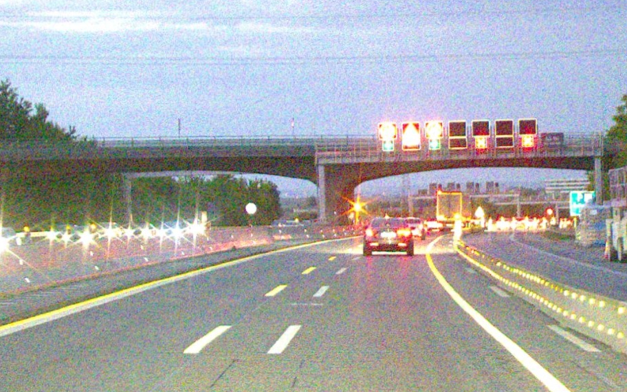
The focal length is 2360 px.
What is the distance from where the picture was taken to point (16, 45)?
77.3 metres

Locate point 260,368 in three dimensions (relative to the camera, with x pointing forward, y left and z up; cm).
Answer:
(2220, 50, -162)

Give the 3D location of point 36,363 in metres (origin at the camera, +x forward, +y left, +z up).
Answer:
(22.93, 2.68, -1.61)

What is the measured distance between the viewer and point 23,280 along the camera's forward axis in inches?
1586

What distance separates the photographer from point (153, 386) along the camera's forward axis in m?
20.1

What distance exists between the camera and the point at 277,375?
69.6 ft

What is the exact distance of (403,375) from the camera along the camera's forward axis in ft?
70.0

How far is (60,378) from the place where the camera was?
21.0 m

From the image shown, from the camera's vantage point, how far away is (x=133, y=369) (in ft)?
72.3

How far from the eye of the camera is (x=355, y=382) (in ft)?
67.0

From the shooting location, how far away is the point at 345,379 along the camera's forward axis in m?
20.9
